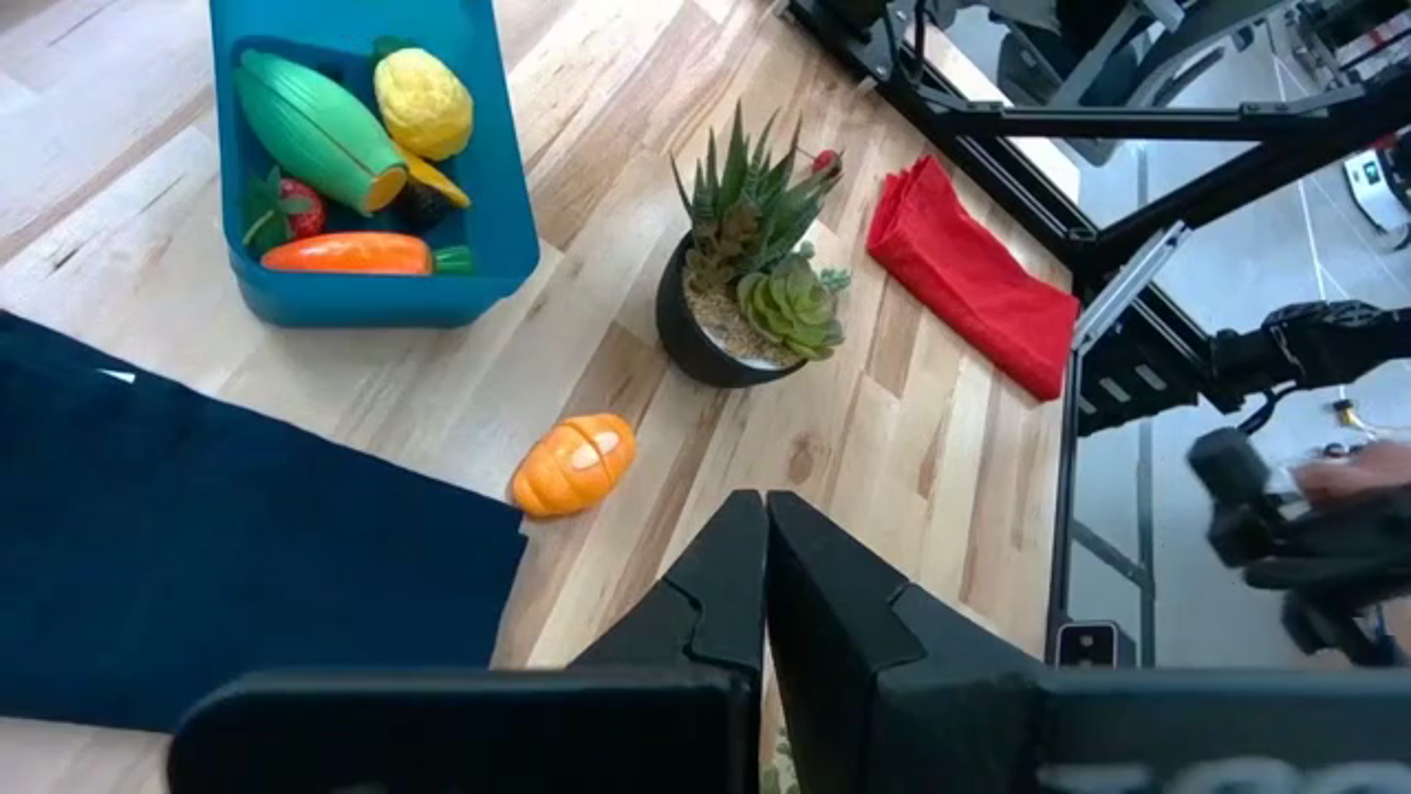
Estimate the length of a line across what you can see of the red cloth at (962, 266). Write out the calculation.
True size ≈ 23.3 cm
Opposite edges: (884, 189), (1063, 365)
Apparent size = √((1063 − 884)² + (365 − 189)²) = 251 px
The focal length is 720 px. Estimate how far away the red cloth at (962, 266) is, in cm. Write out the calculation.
Distance from the camera = focal length × true size ÷ apparent size = 720 × 23.3 ÷ 251 = 66.8 cm
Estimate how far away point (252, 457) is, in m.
0.30
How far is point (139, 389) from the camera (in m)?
0.28
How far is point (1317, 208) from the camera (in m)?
4.43
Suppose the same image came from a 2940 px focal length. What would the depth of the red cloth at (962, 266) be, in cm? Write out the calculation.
Distance from the camera = focal length × true size ÷ apparent size = 2940 × 23.3 ÷ 251 = 272.9 cm
